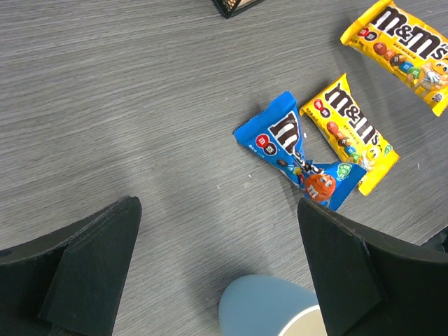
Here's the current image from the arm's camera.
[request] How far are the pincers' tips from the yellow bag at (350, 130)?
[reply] 7.9 inches
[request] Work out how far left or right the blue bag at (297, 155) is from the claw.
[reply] Right 2.7 inches
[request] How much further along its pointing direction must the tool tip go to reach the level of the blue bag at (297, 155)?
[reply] 3.4 inches
